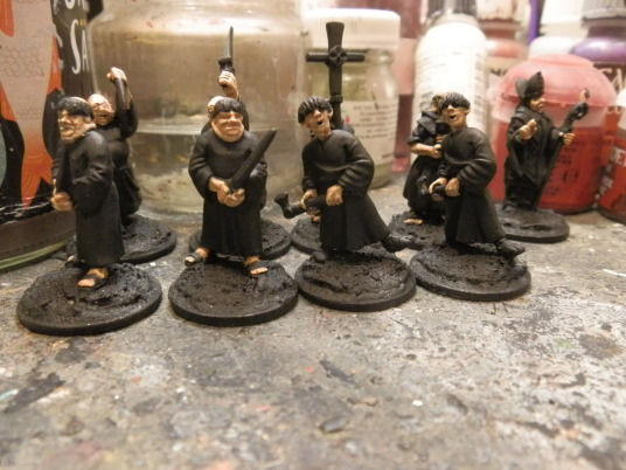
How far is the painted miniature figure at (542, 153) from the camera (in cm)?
13.3
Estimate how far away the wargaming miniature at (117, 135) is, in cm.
12.0
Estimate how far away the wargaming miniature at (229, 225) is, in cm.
9.4
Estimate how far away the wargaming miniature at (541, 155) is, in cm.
13.3
